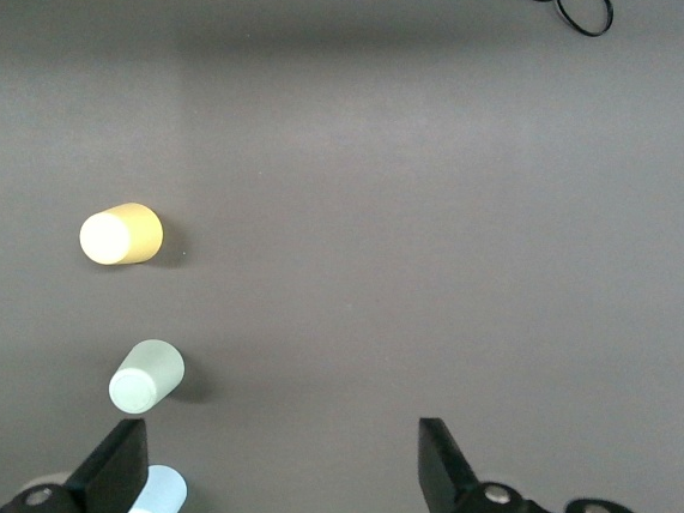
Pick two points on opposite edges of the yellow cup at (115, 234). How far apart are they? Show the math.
Physical size ≈ 9.9 cm
Edge pixels: (81, 237), (162, 230)
Size in the image = √((162 − 81)² + (237 − 230)²) = 81 px
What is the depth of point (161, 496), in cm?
59.4
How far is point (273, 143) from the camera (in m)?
0.575
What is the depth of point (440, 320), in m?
0.610
